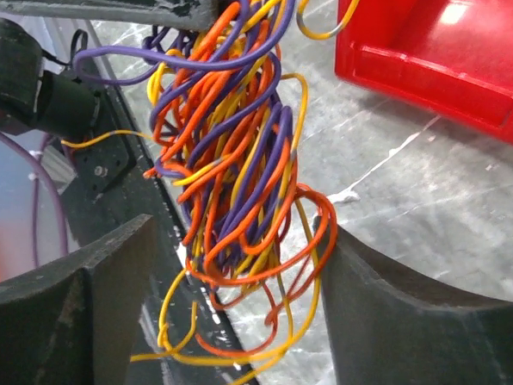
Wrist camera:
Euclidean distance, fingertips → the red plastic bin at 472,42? Approximately 202 mm.
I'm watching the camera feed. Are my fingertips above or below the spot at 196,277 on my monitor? Above.
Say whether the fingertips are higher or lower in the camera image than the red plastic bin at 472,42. Lower.
